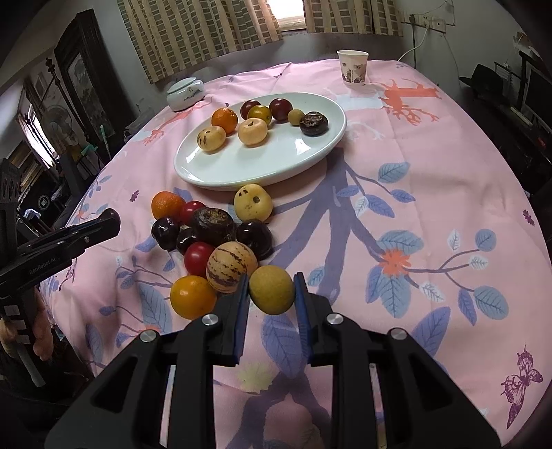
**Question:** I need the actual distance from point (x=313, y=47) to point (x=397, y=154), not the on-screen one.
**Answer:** roughly 41.7 inches

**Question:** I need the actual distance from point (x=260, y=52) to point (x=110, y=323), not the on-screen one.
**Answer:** roughly 51.8 inches

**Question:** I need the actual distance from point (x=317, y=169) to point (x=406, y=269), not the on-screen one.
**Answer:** roughly 6.0 inches

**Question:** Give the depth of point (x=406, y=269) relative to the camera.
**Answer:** roughly 5.7 inches

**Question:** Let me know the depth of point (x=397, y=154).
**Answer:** roughly 8.5 inches

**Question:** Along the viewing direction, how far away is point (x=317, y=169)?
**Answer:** roughly 9.5 inches

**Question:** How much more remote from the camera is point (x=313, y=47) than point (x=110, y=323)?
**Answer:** roughly 25.8 inches

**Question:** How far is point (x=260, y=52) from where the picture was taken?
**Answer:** roughly 35.5 inches

